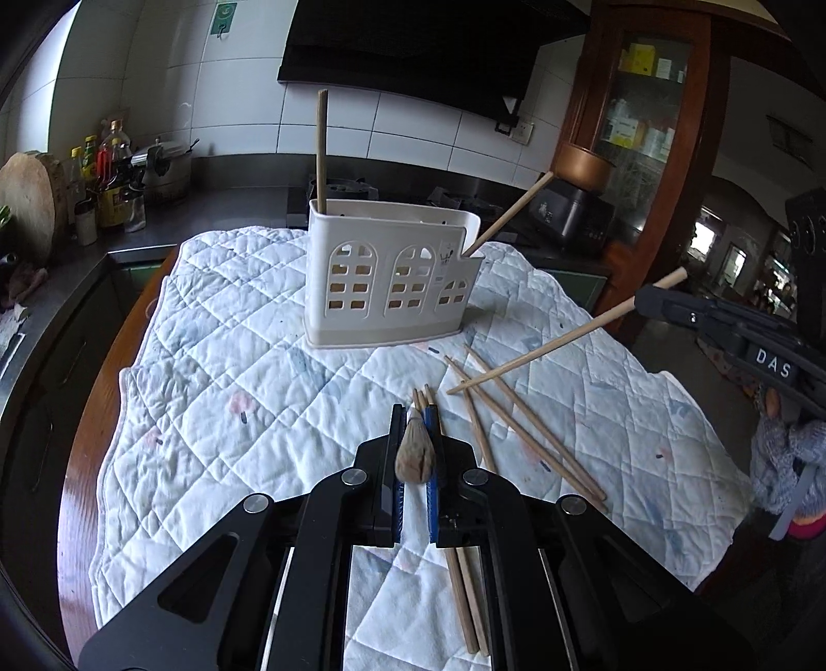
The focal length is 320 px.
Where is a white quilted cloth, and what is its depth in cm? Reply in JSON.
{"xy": [217, 413], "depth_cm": 22.9}
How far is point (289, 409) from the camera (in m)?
0.26
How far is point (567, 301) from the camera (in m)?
0.57
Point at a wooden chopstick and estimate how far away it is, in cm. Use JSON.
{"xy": [415, 458], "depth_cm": 8.6}
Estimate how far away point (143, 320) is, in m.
0.30
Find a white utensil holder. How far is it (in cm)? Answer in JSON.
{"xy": [390, 273], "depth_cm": 30.1}
